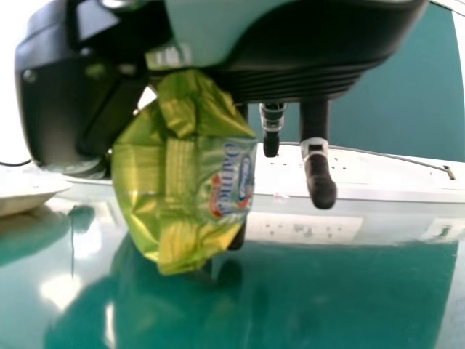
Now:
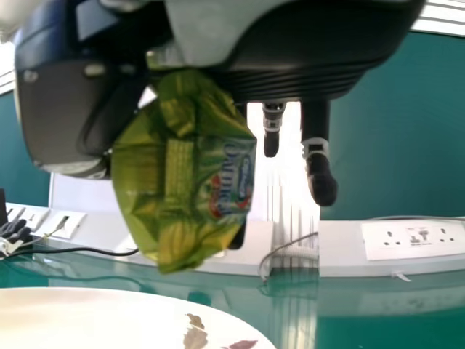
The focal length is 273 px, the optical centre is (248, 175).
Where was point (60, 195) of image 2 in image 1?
out of view
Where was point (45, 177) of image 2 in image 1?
out of view
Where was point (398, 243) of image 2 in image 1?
[284, 164]
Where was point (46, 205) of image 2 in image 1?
out of view
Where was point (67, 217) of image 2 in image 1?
out of view
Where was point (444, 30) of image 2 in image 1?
out of view
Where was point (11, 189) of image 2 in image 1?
out of view
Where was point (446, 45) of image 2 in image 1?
out of view
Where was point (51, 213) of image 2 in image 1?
out of view
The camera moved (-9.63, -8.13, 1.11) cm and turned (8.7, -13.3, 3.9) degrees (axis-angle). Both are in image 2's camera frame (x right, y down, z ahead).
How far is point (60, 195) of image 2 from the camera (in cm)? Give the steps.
Same point in image 1: out of view, so can't triangulate
Depth ≈ 72.2 cm
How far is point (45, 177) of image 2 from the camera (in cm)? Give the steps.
Same point in image 1: out of view, so can't triangulate
Depth ≈ 75.0 cm
